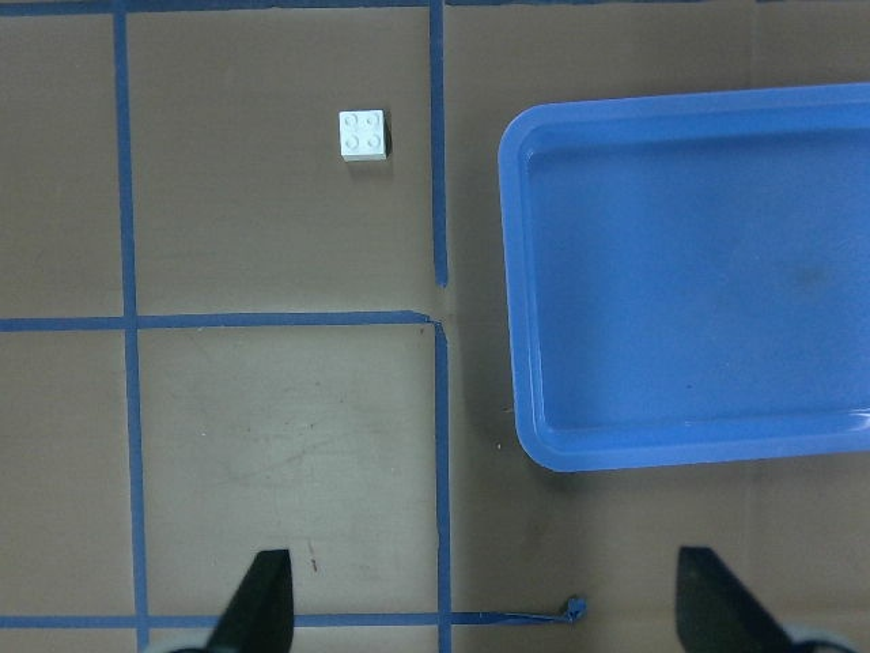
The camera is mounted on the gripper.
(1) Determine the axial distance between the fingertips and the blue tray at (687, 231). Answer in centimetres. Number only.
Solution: 33.8
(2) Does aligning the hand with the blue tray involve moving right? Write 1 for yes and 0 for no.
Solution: 1
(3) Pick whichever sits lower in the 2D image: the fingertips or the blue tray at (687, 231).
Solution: the fingertips
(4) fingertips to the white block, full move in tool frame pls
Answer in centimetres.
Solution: 7.2 to the left, 16.9 up, 32.4 forward
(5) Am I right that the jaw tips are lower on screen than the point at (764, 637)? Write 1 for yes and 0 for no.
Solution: 0
